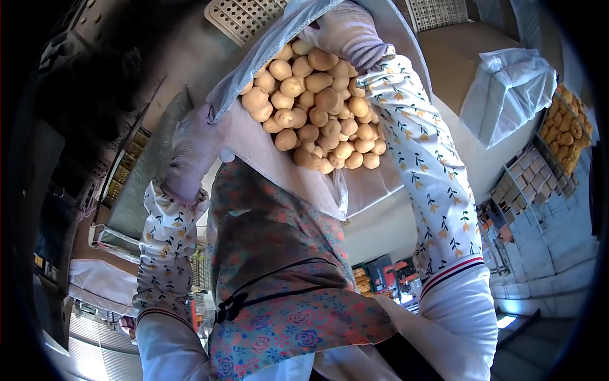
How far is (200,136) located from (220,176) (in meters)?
0.317

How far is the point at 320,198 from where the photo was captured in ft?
1.563

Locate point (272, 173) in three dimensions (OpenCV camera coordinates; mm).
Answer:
(-56, -30, 336)

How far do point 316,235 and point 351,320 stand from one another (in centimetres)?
32.0

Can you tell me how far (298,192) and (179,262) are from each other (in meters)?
0.261

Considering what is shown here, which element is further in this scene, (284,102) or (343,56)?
(284,102)

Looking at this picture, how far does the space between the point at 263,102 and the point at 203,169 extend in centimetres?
18.1

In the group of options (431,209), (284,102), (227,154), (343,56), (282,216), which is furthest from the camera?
(282,216)

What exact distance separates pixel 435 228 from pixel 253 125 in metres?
0.349

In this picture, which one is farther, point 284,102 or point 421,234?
point 284,102

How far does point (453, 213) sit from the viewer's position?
0.167 metres

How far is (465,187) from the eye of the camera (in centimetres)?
17.6

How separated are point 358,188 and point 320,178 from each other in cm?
11.1

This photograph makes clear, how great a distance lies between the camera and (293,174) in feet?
1.386

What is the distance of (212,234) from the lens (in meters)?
0.425

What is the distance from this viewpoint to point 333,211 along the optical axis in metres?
0.490

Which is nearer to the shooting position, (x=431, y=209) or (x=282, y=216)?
(x=431, y=209)

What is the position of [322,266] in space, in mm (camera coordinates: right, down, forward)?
(32, 141, 348)

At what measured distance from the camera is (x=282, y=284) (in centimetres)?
26.4

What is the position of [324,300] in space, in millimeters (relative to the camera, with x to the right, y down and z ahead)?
(24, 135, 213)

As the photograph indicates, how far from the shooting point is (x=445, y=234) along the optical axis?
16.9 cm

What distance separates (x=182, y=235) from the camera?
21.1 centimetres

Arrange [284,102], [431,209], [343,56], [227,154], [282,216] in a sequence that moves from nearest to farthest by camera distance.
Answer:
[431,209]
[343,56]
[227,154]
[284,102]
[282,216]
